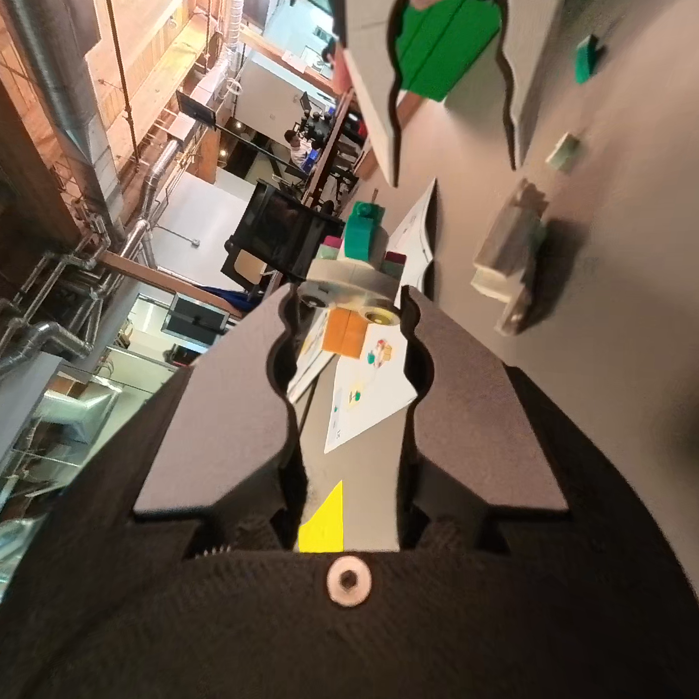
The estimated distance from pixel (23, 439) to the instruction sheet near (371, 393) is 6374 mm.
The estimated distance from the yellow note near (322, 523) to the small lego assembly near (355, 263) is 259 mm.
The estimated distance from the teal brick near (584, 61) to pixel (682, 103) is 89 mm.
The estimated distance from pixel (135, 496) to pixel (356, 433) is 264 mm.
